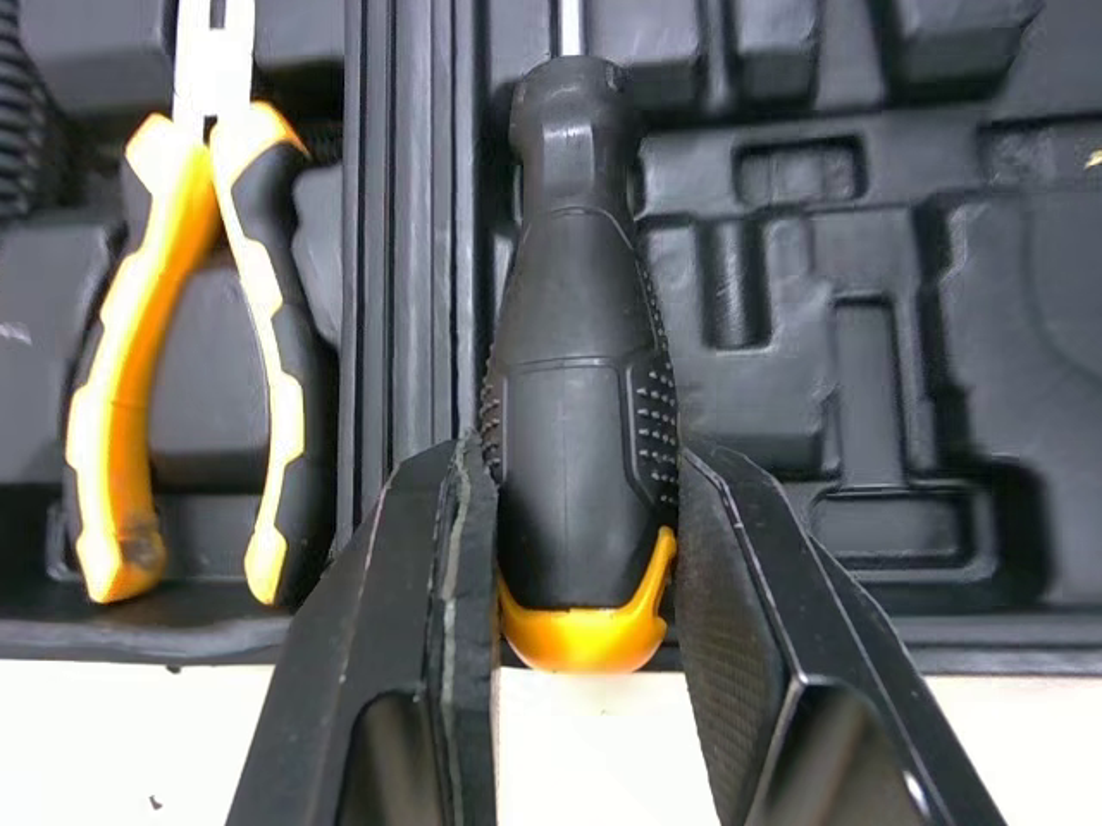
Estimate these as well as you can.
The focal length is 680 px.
**Question:** Any idea how wide the screwdriver is?
a. 1.0in b. 1.9in
**Answer:** a. 1.0in

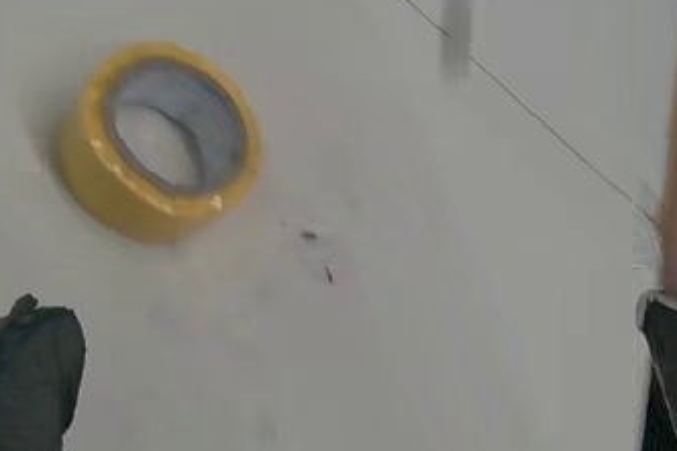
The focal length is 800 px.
**Question:** Any idea how wide the yellow tape roll is?
a. 1.7in b. 1.2in
**Answer:** a. 1.7in

